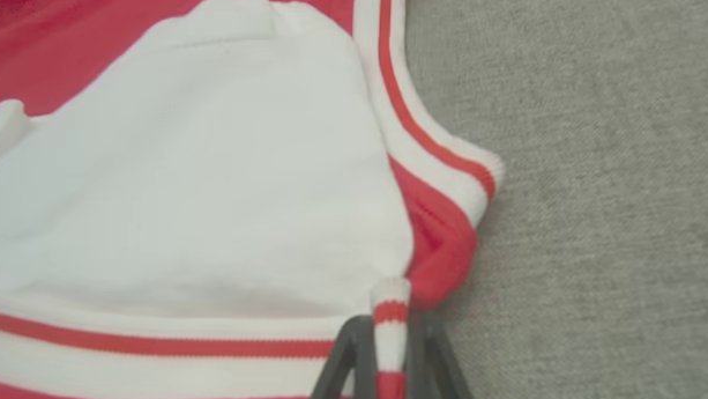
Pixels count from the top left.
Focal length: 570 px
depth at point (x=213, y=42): 7 inches.
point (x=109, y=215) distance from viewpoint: 5 inches.
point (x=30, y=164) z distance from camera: 6 inches.
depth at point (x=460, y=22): 7 inches.
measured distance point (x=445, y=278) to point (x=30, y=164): 5 inches.
